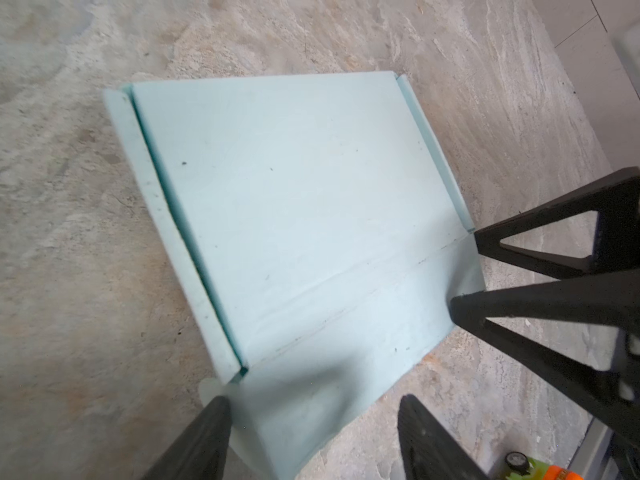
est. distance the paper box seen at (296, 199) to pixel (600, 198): 0.161 meters
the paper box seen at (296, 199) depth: 0.114 meters
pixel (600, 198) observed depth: 0.146 meters
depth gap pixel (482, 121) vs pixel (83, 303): 0.191 meters
